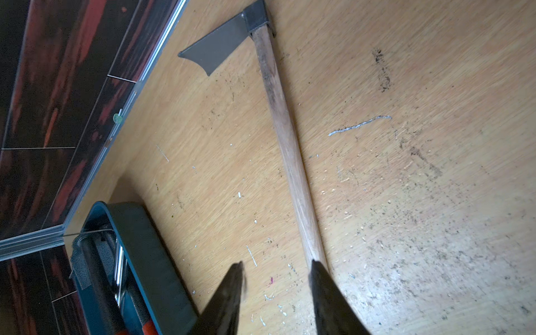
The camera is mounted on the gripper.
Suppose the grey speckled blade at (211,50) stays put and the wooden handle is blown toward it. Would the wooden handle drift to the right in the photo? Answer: no
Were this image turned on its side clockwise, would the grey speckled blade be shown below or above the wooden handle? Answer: above
